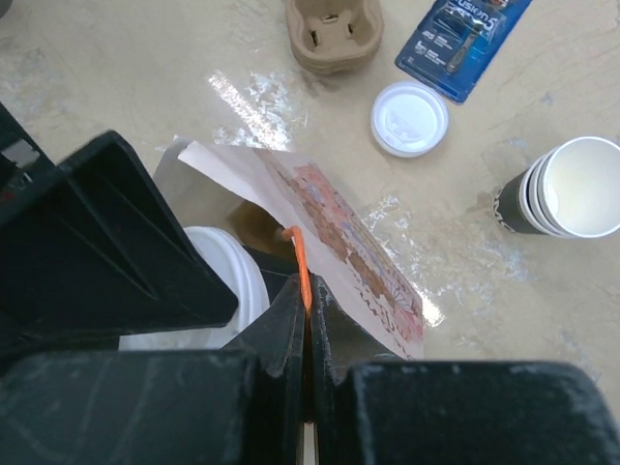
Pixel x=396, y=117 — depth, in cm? The camera is 50.0 cm from pixel x=396, y=117.
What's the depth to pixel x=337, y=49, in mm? It's 456 mm away.
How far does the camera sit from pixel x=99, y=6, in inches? 21.4 in or so.
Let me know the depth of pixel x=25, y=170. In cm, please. Approximately 13.1 cm.
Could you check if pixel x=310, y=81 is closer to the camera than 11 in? No.
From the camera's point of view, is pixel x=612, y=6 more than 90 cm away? No.
